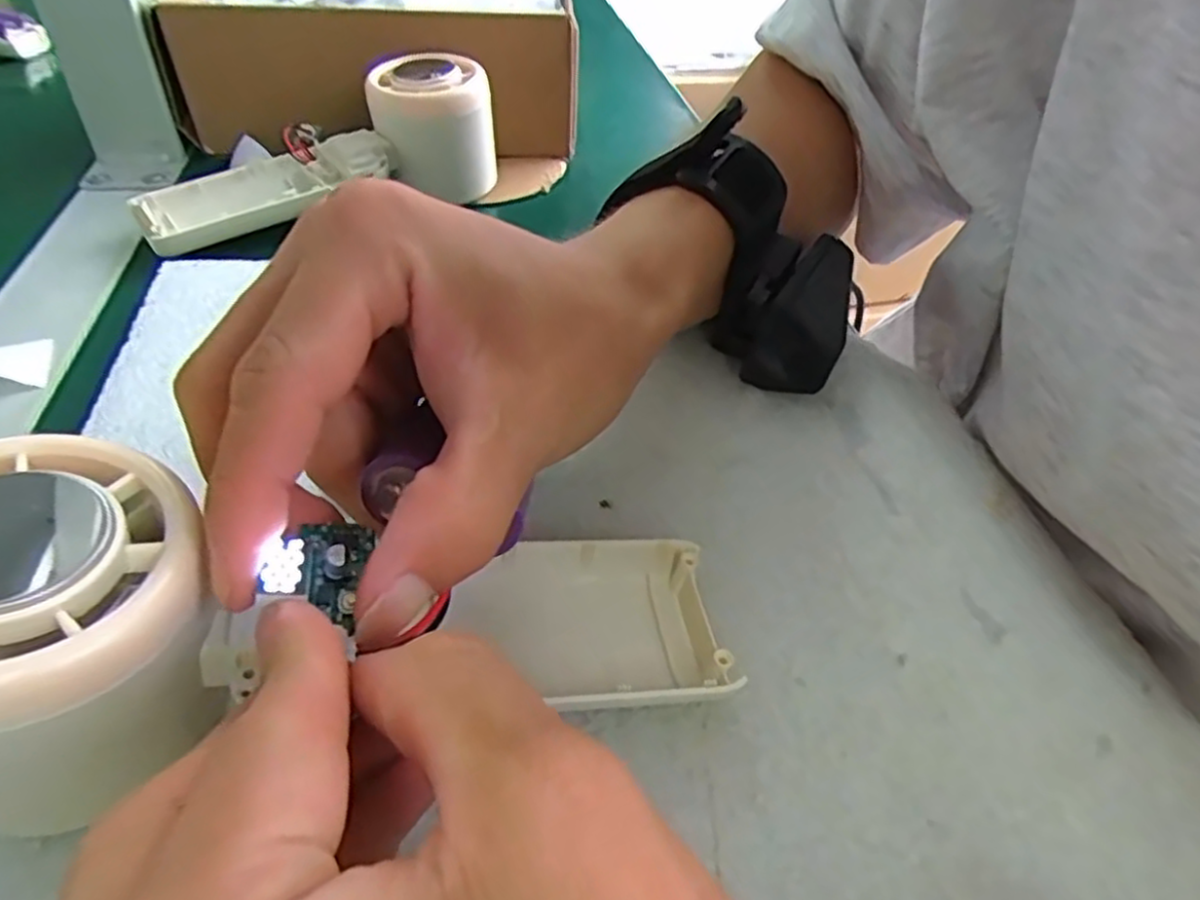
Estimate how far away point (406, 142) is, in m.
0.313
